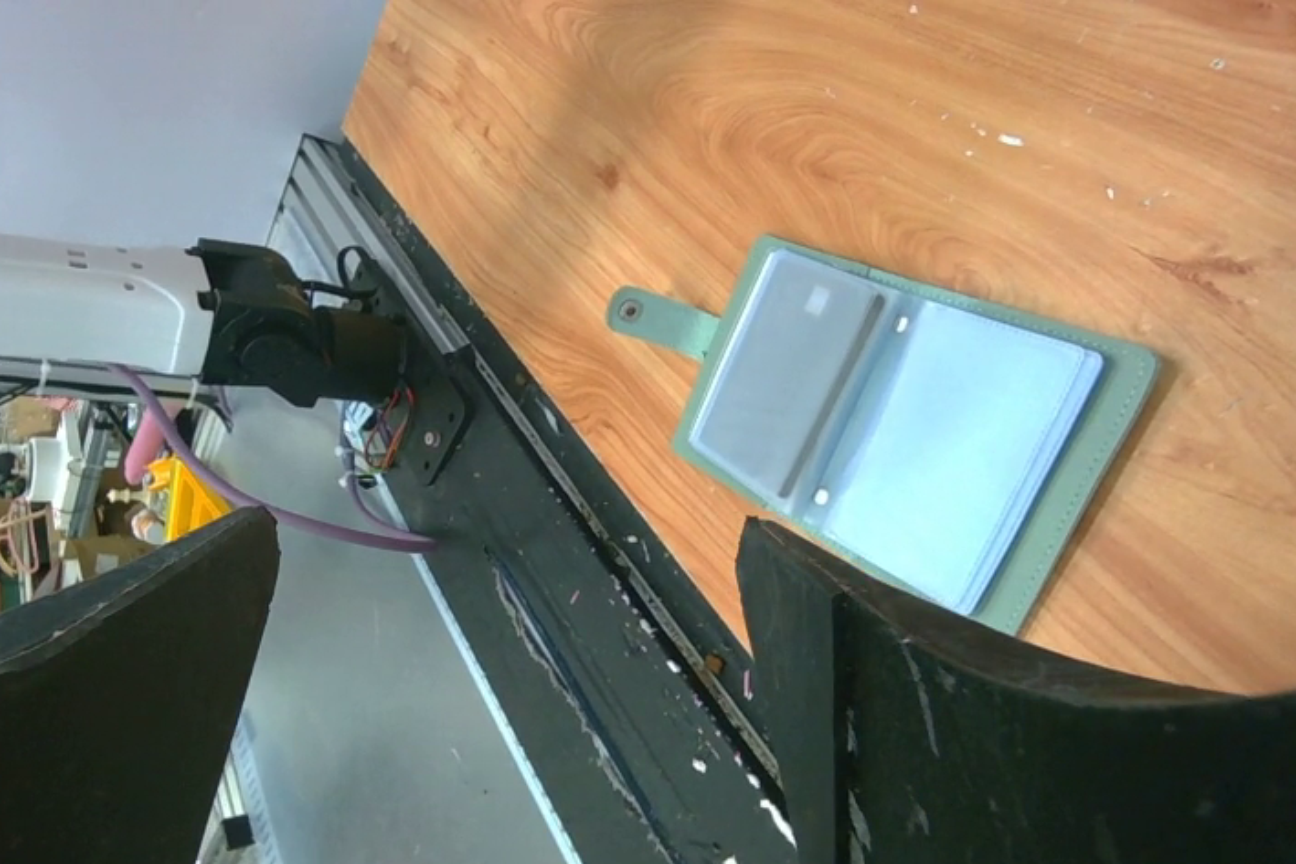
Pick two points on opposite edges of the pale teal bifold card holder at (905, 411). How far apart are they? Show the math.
Real span ≈ 19.2 cm
Edge pixels: (618, 291), (1090, 497)
Apparent span = √((1090 - 618)² + (497 - 291)²) = 515 px
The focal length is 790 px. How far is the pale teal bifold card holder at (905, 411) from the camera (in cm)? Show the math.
Depth = focal length · real span / apparent span = 790 · 19.2 / 515 = 29.5 cm
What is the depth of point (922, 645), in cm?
8.2
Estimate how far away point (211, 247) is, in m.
0.477
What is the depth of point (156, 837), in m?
0.102
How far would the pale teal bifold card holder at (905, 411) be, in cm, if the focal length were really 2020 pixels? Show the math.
Depth = focal length · real span / apparent span = 2020 · 19.2 / 515 = 75.3 cm
